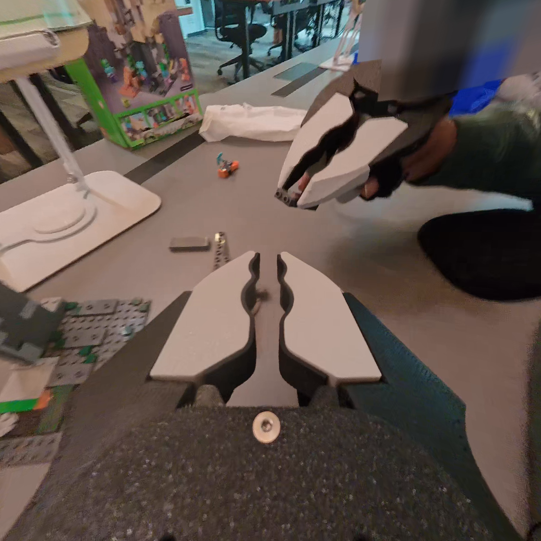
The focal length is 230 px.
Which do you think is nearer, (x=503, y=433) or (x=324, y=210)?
(x=503, y=433)

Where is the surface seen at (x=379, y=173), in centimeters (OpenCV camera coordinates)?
(8.6, -7.6, 17.8)

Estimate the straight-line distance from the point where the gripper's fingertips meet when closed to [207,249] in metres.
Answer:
0.165

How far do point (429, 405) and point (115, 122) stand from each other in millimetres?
552

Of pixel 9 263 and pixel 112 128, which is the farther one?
pixel 112 128

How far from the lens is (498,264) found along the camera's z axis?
0.254m

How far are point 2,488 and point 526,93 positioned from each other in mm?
875

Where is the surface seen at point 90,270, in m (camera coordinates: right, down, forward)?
(-0.212, 0.000, 0.268)

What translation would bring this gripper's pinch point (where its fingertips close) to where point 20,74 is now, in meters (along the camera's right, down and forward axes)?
(-0.249, -0.186, 0.083)

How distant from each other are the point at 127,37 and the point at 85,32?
0.131 metres

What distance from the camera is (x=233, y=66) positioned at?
3.356 metres

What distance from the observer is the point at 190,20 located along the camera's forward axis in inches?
177.04

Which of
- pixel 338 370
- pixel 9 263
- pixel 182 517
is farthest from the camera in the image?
pixel 9 263

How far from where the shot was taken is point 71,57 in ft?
0.851

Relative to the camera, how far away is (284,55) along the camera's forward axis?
10.593 feet

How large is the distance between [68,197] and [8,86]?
427.5 centimetres

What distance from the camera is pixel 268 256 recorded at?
0.931 ft

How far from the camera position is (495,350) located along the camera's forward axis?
0.216 metres

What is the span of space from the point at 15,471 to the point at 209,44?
6.070m

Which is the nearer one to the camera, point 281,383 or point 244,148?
point 281,383

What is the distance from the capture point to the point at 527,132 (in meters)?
0.205

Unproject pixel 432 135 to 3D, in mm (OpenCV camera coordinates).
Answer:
(142, -119, 200)

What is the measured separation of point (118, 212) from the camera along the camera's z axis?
324 millimetres

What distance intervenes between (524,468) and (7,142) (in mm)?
3016

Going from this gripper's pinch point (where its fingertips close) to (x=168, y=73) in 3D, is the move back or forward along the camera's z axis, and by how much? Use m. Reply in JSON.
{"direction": "forward", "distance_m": 0.287}

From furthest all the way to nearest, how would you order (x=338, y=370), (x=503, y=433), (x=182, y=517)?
(x=503, y=433), (x=338, y=370), (x=182, y=517)

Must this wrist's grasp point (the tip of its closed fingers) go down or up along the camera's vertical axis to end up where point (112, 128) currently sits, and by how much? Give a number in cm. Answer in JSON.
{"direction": "up", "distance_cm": 25.3}
